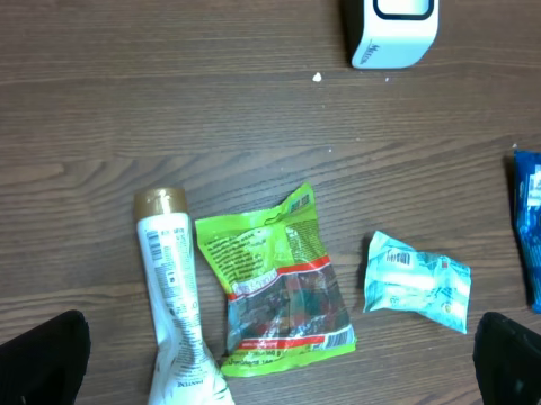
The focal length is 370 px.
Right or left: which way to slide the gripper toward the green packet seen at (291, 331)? Going by the photo, right.
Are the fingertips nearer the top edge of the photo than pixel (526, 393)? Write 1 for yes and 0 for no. 1.
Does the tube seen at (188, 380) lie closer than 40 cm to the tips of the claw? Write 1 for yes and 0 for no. 1
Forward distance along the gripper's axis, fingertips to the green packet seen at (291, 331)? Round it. 19 cm or so.
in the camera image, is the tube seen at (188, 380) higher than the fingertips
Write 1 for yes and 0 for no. 0.
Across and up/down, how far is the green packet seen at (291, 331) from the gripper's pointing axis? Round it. The gripper should go 1 cm to the right and 19 cm down.
